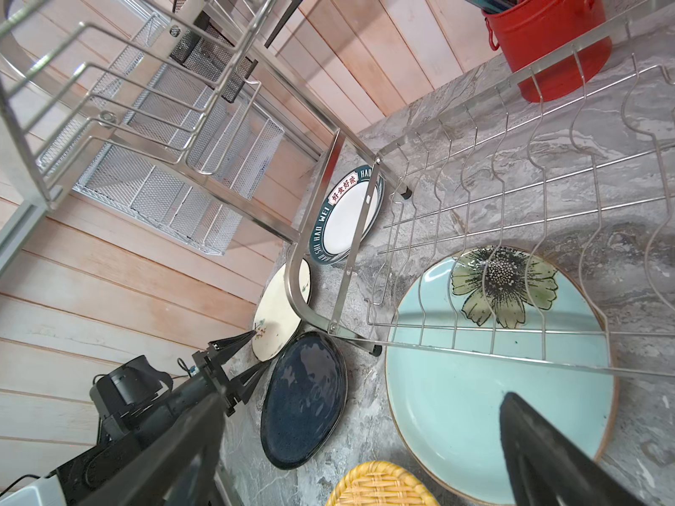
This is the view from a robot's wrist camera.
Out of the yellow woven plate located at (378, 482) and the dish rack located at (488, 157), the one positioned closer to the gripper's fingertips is the yellow woven plate.
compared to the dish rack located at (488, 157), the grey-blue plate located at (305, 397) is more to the left in this shot.
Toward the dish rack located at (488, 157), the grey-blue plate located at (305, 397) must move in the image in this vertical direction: up.
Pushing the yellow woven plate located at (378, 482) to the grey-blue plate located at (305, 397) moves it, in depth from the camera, farther
